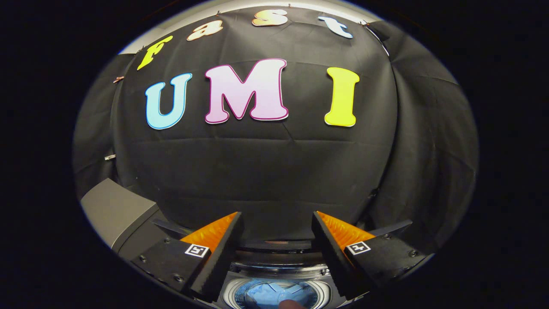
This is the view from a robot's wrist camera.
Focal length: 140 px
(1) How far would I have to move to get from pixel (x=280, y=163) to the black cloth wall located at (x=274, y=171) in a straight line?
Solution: 49 millimetres.
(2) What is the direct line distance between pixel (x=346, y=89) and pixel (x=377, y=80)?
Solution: 217 millimetres.
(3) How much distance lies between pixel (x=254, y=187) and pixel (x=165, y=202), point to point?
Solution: 648 millimetres.
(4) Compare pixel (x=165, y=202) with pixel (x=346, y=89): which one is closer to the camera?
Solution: Pixel (x=346, y=89).
